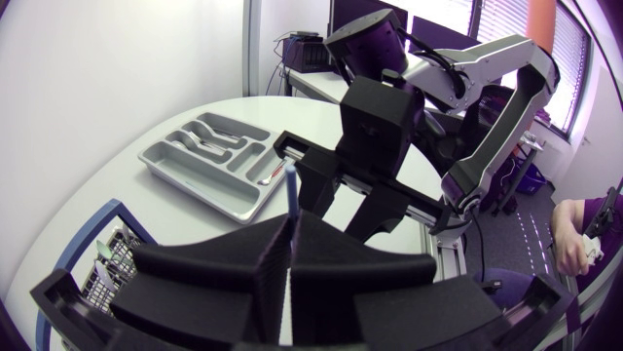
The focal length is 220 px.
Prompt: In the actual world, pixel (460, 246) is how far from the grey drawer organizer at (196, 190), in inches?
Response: 21.2 inches

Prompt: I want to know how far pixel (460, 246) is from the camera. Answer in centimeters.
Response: 32.9 centimeters

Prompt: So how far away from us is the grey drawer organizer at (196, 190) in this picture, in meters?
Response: 0.398 meters

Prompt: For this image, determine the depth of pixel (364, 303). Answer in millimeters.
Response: 36 millimeters

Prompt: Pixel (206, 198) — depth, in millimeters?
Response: 388 millimeters

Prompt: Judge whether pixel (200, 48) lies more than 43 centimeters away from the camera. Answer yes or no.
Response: yes

